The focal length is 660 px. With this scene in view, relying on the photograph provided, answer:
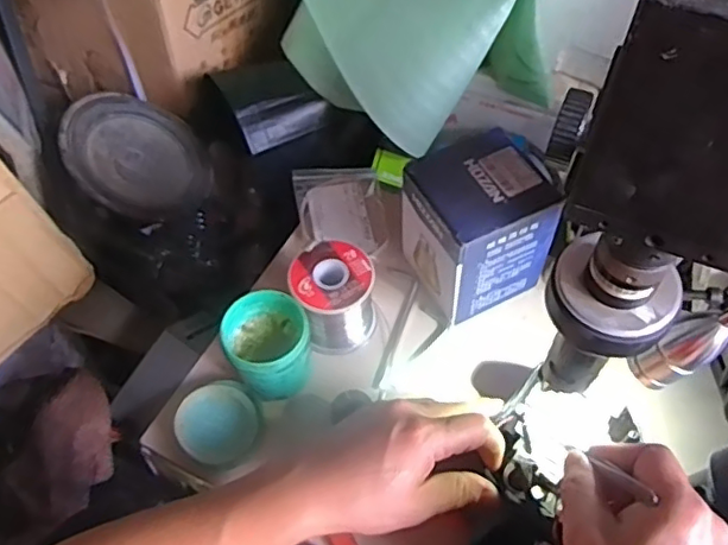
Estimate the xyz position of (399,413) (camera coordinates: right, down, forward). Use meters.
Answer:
(0.022, 0.088, 0.412)

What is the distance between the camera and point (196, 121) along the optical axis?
3.329ft

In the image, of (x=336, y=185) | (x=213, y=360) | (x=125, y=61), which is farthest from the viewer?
(x=125, y=61)

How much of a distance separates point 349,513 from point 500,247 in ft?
0.681

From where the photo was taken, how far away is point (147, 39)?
0.945m

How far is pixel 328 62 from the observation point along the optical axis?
2.956 ft

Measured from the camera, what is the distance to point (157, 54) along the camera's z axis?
95.2cm

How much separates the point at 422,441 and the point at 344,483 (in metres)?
0.053

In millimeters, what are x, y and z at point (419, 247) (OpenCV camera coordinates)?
(45, -20, 531)

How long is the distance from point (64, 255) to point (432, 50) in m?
0.485

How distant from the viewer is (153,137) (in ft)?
3.175

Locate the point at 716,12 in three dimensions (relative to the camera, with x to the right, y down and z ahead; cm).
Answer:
(8.5, -6.3, 16.2)

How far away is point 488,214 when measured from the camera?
17.93 inches

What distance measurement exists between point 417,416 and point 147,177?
68.7 cm

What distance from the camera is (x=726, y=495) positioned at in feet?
1.177

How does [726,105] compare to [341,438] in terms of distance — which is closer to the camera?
[726,105]

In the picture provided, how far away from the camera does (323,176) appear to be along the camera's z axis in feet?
2.045

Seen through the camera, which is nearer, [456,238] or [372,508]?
[372,508]

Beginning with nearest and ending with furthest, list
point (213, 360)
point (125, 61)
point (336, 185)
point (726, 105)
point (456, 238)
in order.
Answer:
1. point (726, 105)
2. point (456, 238)
3. point (213, 360)
4. point (336, 185)
5. point (125, 61)

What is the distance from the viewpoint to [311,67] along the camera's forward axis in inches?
35.71

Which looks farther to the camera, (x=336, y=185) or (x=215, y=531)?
(x=336, y=185)

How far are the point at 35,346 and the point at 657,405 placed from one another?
0.776m

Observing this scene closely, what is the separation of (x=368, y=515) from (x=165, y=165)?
71.7 centimetres
